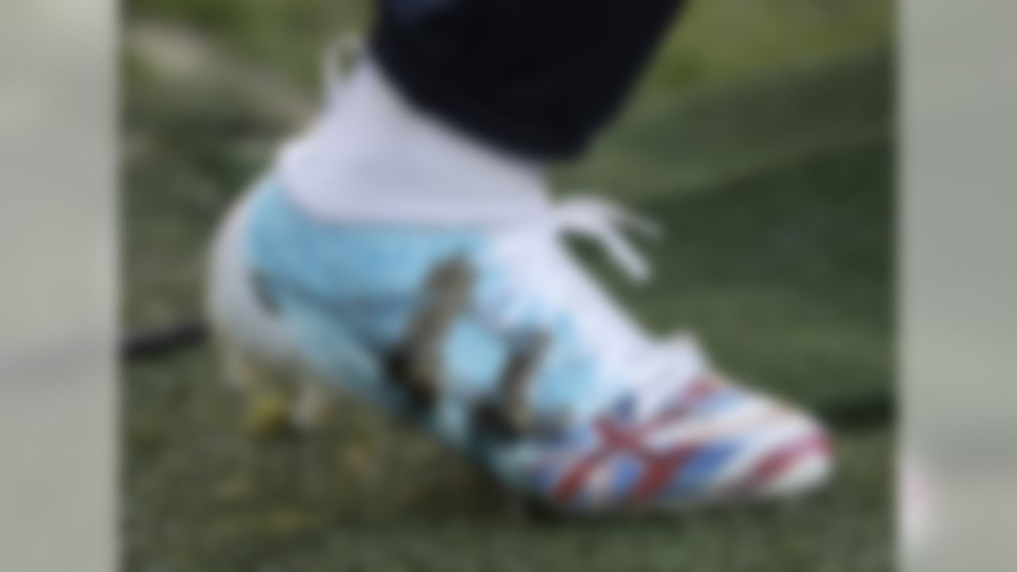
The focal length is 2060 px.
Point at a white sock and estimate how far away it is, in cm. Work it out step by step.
Pixel: (404, 165)
Opposite edges: (288, 144), (547, 198)
Size in the image = √((547 − 288)² + (198 − 144)²) = 265 px
True size ≈ 11.7 cm
Distance = focal length × true size ÷ size in the image = 2060 × 11.7 ÷ 265 = 91.0 cm
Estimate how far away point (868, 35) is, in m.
1.143
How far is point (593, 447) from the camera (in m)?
0.909
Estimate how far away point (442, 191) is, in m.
0.919
